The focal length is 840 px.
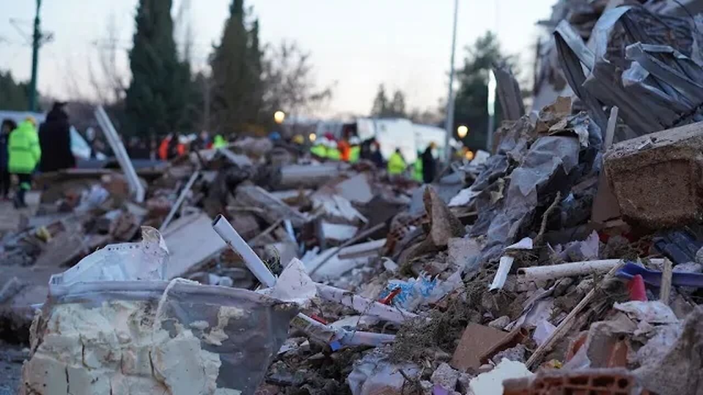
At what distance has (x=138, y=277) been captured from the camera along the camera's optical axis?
13.6 feet

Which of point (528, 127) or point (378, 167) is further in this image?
point (378, 167)

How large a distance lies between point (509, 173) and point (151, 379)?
11.9 feet

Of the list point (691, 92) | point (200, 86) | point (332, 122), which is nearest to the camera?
point (691, 92)

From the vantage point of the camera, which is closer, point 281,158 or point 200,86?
point 281,158

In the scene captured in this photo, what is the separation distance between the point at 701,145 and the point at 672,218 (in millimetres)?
473

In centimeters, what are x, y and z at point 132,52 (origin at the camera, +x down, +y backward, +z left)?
(-726, -4178, 1093)

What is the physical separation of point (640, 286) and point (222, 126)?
36.2 meters

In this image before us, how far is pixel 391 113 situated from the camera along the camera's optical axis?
70.8 meters

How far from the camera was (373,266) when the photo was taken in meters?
7.51

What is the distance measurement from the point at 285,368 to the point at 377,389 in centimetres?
79

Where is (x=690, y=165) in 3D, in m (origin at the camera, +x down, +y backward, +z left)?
(-0.17, -4.48, -1.82)

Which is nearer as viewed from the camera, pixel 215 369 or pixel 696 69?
pixel 215 369

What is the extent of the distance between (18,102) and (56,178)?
4016 cm

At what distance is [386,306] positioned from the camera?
490 cm

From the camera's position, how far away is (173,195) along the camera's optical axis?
40.1ft

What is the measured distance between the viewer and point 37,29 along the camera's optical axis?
29828 mm

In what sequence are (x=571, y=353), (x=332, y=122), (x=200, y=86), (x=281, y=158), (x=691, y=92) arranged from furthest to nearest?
(x=200, y=86) → (x=332, y=122) → (x=281, y=158) → (x=691, y=92) → (x=571, y=353)

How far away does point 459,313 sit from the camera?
186 inches

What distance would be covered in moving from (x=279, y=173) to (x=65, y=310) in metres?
8.76

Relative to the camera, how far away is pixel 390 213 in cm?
966

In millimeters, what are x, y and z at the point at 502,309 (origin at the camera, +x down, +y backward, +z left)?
(634, -4742, -855)

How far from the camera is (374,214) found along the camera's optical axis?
32.2 ft
